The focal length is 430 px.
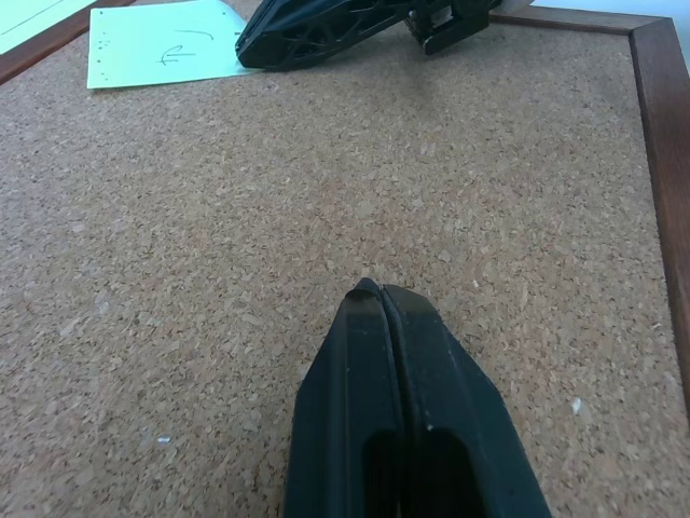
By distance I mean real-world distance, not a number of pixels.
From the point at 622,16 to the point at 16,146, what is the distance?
26.8 centimetres

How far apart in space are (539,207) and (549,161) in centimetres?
2.3

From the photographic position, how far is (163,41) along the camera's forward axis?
0.20 m

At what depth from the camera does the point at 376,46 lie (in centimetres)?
19.4

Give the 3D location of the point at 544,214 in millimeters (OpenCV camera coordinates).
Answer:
(59, -14, 125)

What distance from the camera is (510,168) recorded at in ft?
0.45

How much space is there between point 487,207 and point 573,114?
0.206ft

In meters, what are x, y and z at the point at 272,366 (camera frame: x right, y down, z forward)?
(-0.017, 0.024, 0.098)

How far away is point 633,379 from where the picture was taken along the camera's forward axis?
3.65 inches

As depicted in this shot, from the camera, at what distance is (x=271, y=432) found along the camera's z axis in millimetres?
89

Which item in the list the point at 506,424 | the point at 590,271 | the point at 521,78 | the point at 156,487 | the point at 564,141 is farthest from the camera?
the point at 521,78

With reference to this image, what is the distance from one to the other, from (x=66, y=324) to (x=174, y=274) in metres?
0.03

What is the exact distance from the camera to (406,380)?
0.07 metres

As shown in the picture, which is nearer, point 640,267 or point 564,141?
point 640,267

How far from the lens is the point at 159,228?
0.13m

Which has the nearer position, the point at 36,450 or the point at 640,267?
the point at 36,450

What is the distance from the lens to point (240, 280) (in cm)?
11.4

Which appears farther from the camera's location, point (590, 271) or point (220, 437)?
point (590, 271)

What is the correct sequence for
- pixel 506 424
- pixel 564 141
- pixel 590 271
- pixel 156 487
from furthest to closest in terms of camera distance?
pixel 564 141 → pixel 590 271 → pixel 156 487 → pixel 506 424

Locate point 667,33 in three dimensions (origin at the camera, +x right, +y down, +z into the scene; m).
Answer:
(0.145, -0.102, 0.189)

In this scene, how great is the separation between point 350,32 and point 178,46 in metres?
0.09

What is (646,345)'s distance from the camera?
0.10m

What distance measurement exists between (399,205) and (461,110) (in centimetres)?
5.7
